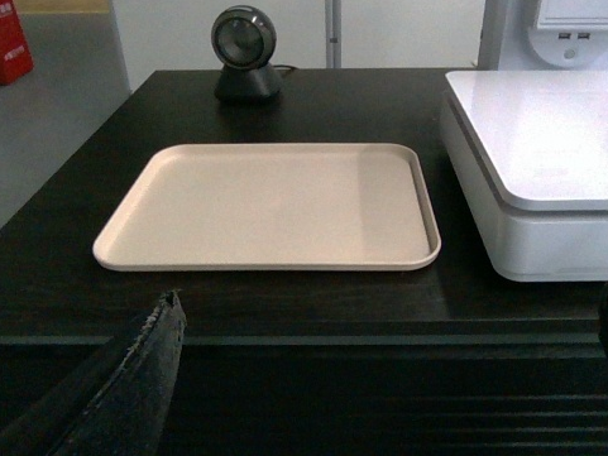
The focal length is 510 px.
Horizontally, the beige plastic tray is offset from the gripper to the left.
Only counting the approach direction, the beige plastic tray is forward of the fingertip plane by thirty-five centimetres.
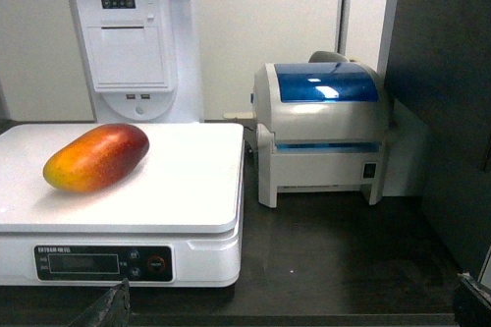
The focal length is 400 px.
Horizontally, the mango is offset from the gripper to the left.
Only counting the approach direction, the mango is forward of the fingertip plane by twenty-nine centimetres.
